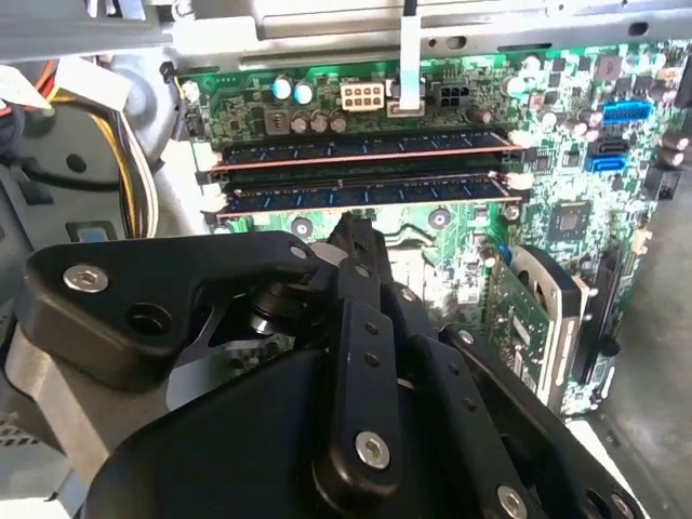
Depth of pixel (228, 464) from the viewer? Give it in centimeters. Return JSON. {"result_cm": 5.8}
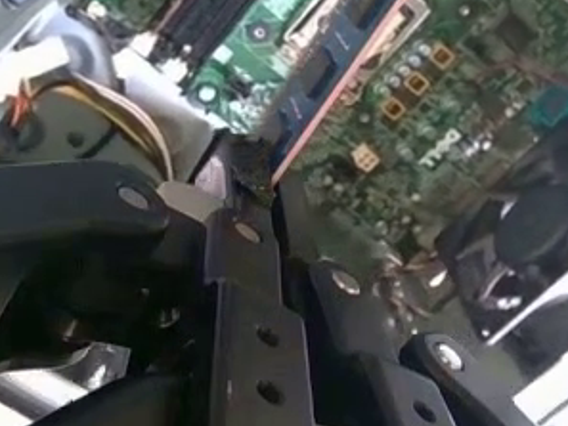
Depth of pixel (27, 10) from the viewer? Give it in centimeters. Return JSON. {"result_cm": 34.1}
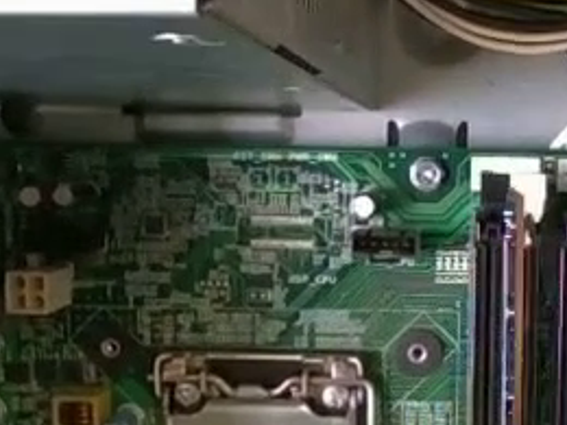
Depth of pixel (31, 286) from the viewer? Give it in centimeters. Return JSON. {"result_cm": 21.3}
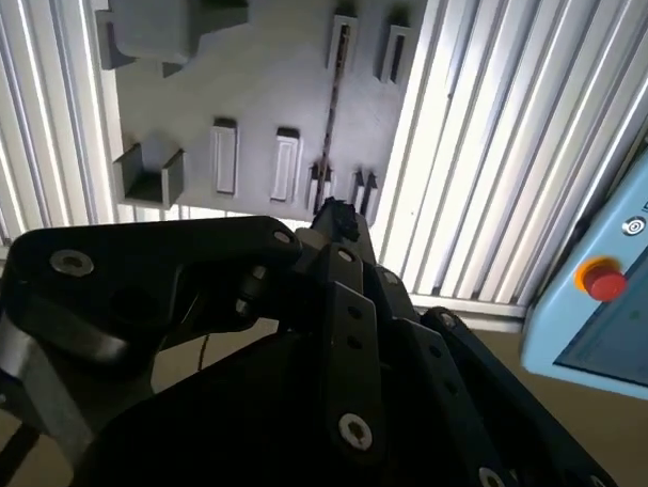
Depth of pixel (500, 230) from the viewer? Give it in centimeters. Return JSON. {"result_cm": 37.4}
